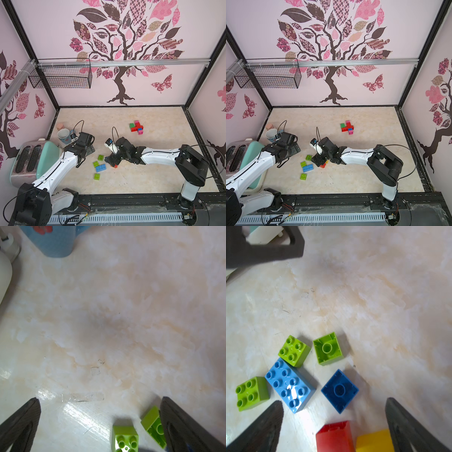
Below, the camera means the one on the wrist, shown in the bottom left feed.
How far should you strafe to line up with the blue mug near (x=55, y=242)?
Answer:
Left by 5.1 cm.
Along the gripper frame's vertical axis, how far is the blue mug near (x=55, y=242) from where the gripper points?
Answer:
Up by 11.2 cm.
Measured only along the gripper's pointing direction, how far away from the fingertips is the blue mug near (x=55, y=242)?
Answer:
Approximately 11.9 cm.
